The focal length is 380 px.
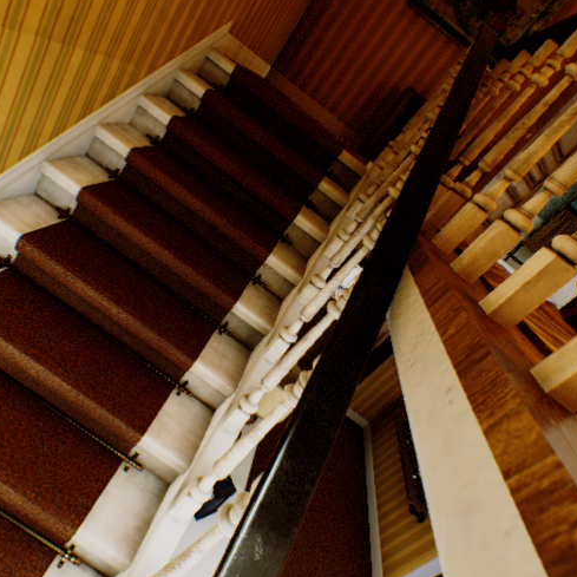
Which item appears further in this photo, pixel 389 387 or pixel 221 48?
pixel 389 387

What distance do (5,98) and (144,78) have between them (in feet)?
3.41

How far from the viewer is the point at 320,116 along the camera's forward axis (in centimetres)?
493

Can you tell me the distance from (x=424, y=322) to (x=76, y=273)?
5.44ft

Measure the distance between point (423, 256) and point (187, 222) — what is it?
1.59m

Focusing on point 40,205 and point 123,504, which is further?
point 40,205

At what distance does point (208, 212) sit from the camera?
2.32m

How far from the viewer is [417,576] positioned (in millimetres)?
4381

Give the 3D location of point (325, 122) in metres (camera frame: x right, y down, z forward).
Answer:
(0.48, -2.23, 4.95)

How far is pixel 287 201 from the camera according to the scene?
261 centimetres

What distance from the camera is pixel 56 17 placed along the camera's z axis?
1448 mm

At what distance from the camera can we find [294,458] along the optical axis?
1.00 m

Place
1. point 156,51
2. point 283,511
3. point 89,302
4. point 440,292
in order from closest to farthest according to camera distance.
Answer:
point 283,511, point 440,292, point 89,302, point 156,51

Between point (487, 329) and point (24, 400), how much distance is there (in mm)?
1931

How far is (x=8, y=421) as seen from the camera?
163cm

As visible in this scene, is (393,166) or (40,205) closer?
(40,205)

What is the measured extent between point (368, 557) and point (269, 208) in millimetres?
4598

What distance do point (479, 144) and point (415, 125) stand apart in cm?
73

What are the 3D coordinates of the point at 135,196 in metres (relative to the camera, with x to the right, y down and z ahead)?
(-0.97, -0.59, 2.31)

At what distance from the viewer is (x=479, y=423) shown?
684mm

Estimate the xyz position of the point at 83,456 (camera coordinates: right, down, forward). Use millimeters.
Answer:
(-945, 763, 1729)

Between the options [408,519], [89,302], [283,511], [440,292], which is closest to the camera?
[283,511]

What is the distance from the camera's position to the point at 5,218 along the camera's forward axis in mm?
1823
